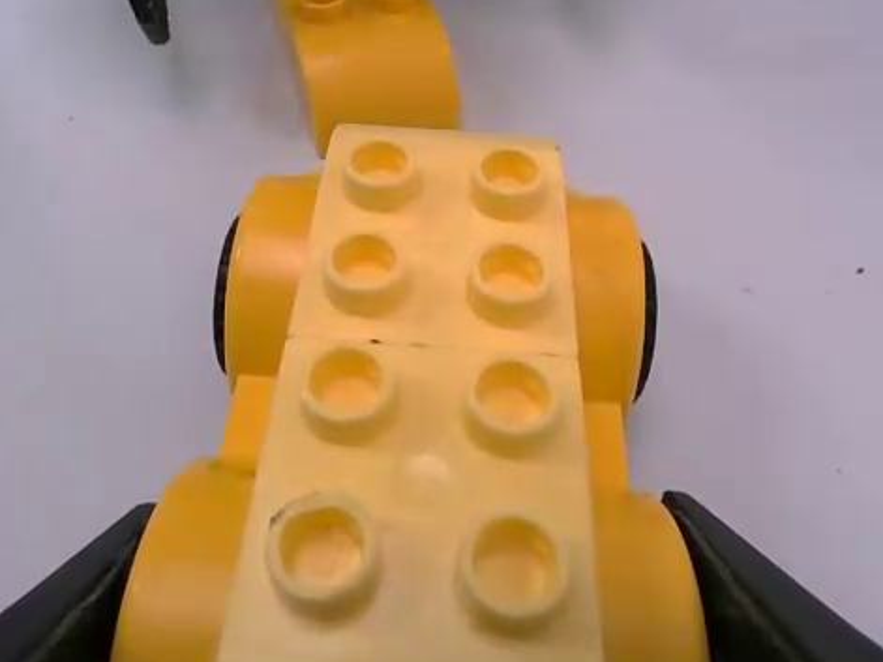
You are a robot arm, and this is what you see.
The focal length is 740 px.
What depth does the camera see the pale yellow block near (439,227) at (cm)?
Maybe 8.7 cm.

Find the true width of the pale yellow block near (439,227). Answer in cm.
I'd say 3.0 cm.

